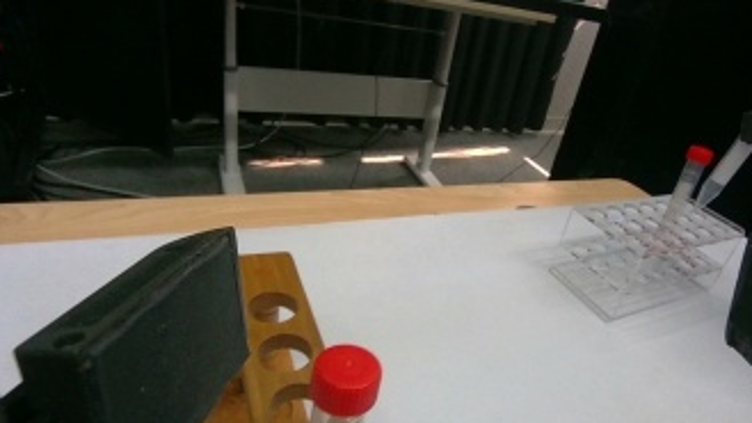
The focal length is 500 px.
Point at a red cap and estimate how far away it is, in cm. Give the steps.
Location: (346, 380)
Edge pixels: (312, 380), (380, 380)
Size in pixels = 380 - 312 = 68 px
Real size: about 2.0 cm
Distance = focal length * real size / size in pixels = 500 * 2.0 / 68 = 14.7 cm
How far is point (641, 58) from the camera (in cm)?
145.6
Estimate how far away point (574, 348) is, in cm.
38.3
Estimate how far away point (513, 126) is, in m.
2.776
